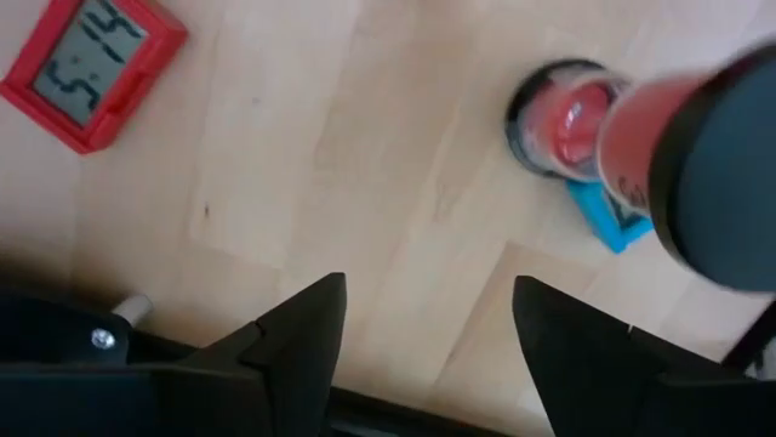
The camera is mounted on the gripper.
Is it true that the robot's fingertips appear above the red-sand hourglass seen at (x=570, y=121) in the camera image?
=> No
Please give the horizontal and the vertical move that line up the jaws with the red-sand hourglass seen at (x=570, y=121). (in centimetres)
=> Right: 4.9 cm, up: 4.2 cm
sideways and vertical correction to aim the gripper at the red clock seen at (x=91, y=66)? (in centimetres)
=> Left: 11.9 cm, up: 6.0 cm
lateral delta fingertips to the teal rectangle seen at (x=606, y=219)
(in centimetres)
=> Right: 7.8 cm
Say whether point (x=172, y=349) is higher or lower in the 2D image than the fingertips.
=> Lower
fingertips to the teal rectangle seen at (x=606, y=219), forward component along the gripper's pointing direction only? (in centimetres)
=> 5.6 cm
